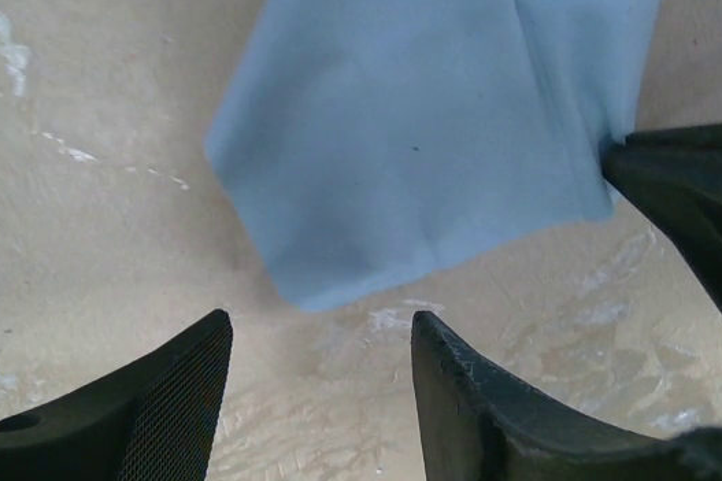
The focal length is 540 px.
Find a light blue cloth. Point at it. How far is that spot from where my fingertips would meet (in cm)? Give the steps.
Where the fingertips would meet: pixel (321, 323), depth ≈ 14.8 cm
Light blue cloth: pixel (433, 88), depth ≈ 14.6 cm
Forward = object depth − fingertip depth = 14.6 − 14.8 = -0.2 cm
Right of the fingertips ≈ 3.1 cm
Down from the fingertips ≈ -6.5 cm
Straight-line distance = √(forward² + right² + down²) = √((-0.2)² + 3.1² + (-6.5)²) = 7.2 cm
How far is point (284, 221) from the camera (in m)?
0.158
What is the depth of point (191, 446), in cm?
10.7
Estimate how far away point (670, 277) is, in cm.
18.4
